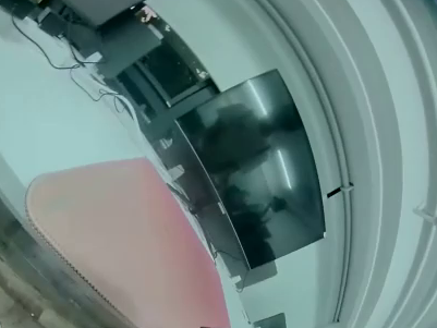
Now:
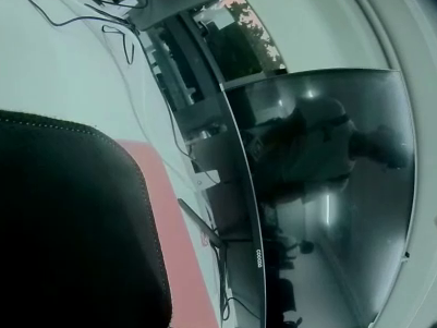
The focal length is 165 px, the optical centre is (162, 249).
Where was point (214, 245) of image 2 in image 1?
[193, 213]
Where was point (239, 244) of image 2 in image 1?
[208, 207]
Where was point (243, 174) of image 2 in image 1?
[197, 164]
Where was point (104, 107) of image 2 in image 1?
[128, 143]
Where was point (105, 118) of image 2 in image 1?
[131, 148]
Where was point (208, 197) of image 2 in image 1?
[180, 183]
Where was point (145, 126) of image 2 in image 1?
[140, 149]
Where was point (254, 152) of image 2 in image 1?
[201, 148]
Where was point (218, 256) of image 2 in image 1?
[199, 220]
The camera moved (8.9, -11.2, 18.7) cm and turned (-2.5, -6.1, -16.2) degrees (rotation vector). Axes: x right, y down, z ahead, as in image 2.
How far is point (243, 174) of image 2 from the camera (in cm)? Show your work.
Match in image 1: (197, 164)
Lens distortion: too large to triangulate
Estimated depth ≈ 25.0 cm
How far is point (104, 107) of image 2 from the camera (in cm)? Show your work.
Match in image 1: (128, 143)
Lens distortion: too large to triangulate
Estimated depth ≈ 13.3 cm
